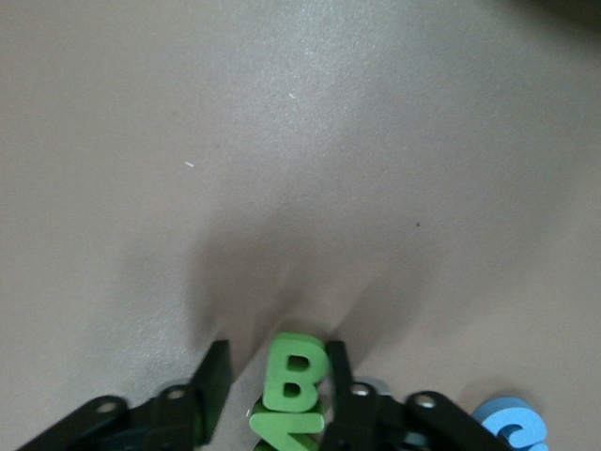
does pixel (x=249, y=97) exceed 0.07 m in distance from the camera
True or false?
true

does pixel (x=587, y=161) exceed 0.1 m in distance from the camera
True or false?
true

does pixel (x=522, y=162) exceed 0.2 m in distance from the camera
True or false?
false

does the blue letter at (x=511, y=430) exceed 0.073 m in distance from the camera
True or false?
true

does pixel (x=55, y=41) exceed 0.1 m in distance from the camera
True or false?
true

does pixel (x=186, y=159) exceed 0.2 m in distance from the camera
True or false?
false

